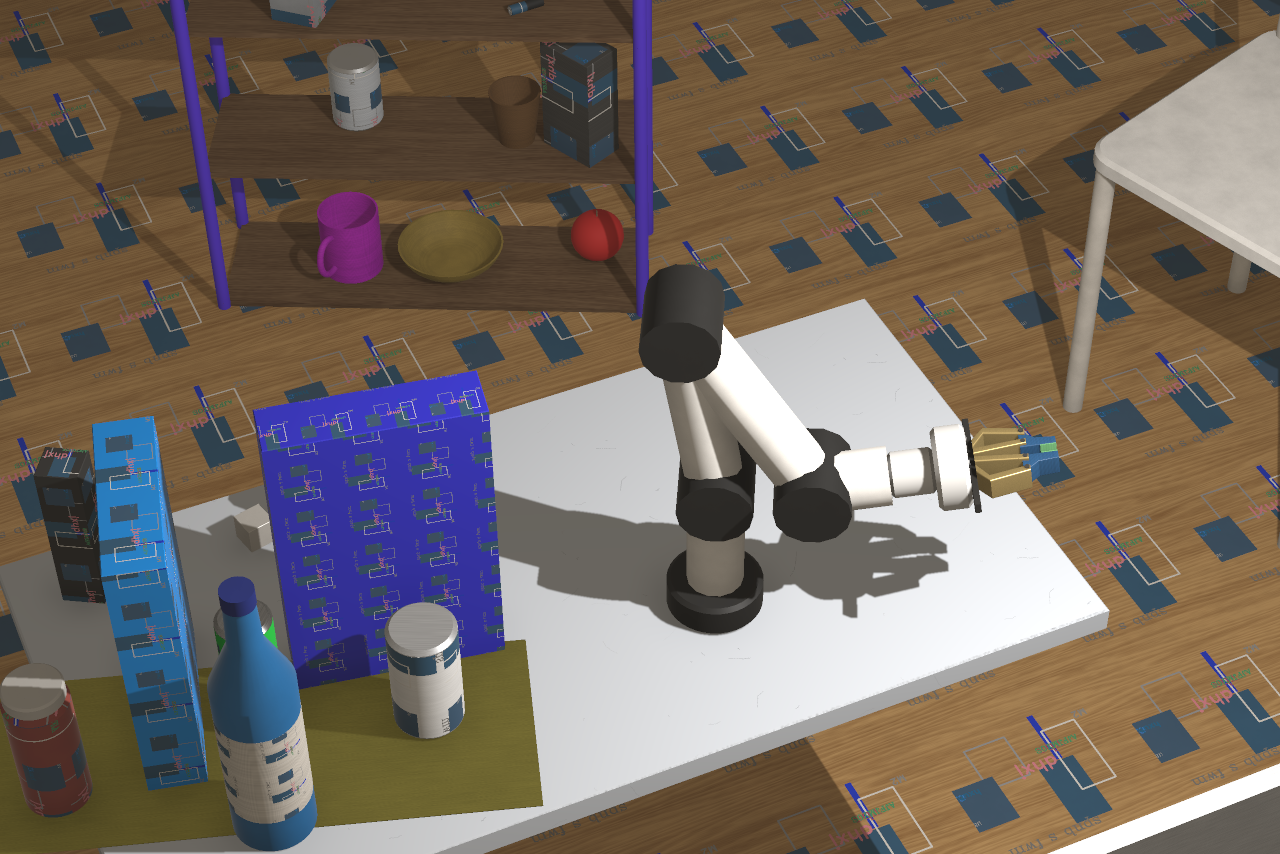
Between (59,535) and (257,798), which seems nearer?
(257,798)

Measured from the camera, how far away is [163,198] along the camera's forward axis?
13.490 feet

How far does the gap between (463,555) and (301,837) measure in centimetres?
29.2

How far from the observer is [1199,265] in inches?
156.35

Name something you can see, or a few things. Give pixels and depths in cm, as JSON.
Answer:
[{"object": "cube", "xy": [253, 528], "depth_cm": 256.8}, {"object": "box", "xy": [148, 602], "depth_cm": 220.2}]

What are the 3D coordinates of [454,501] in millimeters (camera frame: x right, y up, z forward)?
(-166, -67, 2335)

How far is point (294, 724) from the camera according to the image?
2.229 metres

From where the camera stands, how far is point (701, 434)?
2.342 metres

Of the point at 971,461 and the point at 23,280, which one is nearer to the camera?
the point at 971,461

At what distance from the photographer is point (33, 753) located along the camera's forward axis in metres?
2.277

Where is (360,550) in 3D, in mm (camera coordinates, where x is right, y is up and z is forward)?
(-252, -111, 2347)

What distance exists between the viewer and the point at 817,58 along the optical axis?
4.367 m

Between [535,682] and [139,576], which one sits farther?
[535,682]

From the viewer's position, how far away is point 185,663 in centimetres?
226.9

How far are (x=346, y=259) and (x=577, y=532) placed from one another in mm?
1412

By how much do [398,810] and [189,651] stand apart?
0.239m

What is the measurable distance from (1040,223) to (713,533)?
1775 millimetres

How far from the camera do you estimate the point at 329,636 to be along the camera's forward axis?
95.02 inches
